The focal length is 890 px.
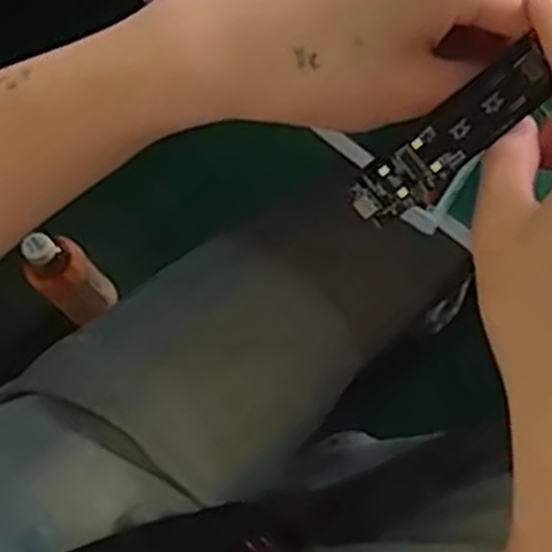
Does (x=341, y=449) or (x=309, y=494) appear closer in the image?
(x=309, y=494)

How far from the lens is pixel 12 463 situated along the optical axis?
0.493 m

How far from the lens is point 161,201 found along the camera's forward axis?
114.1cm

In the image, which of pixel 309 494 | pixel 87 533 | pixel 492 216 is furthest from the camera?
pixel 309 494

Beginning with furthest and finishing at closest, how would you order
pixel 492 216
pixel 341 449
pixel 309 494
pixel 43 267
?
pixel 43 267 → pixel 341 449 → pixel 309 494 → pixel 492 216

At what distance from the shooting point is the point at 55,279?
99.2 centimetres

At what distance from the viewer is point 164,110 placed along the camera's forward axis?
32.3 cm

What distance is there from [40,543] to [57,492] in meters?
0.027

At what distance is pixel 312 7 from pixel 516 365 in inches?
5.44

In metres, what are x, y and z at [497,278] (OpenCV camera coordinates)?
(0.074, 0.001, 0.294)

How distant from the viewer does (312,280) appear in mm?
539

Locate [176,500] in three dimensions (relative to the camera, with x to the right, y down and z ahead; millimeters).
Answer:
(-56, 127, 508)

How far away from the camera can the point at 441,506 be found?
1.763 ft

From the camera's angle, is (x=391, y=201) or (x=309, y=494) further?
(x=309, y=494)

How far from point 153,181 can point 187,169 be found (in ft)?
0.153

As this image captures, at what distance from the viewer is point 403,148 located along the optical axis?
33.3 cm

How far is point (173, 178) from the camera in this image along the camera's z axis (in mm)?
1132

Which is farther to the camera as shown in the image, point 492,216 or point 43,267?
point 43,267

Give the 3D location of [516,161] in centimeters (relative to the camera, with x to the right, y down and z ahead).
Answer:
(8.4, -4.0, 30.6)

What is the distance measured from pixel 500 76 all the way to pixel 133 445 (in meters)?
0.302

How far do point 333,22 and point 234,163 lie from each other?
0.836m

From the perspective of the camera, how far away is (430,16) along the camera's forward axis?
295 mm

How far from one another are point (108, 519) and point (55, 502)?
29mm
